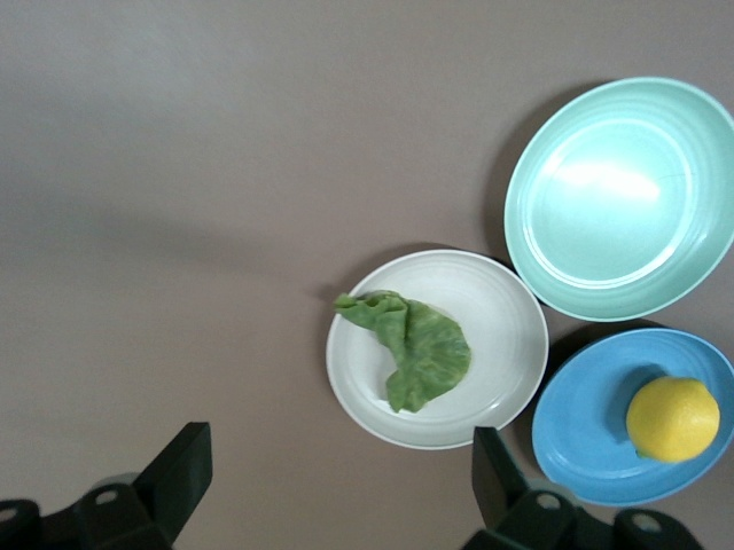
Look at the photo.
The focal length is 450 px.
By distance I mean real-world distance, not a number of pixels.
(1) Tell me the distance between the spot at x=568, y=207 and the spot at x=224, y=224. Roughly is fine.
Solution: ~30 centimeters
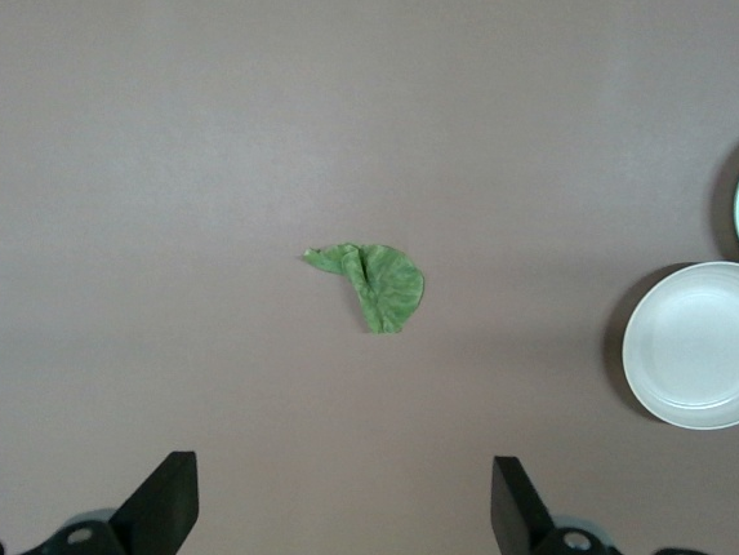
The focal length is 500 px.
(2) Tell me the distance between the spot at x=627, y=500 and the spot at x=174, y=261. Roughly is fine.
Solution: ~64 centimeters
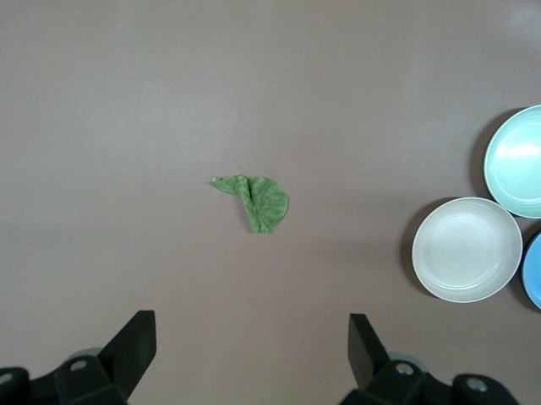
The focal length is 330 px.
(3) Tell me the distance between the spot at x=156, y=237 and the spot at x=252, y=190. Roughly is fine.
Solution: ~21 centimeters
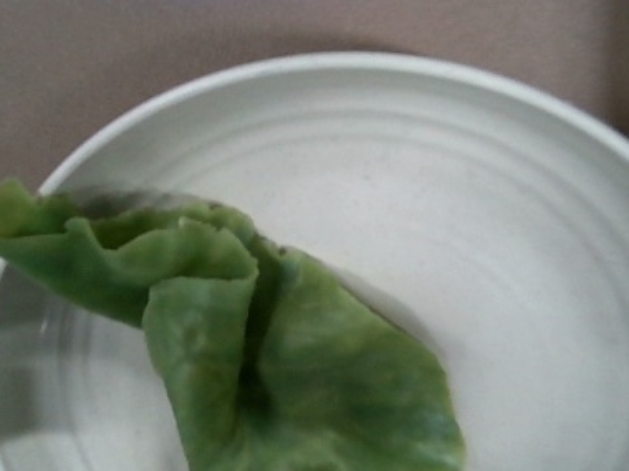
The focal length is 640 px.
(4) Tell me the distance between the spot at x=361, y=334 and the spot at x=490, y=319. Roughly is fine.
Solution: ~3 centimeters
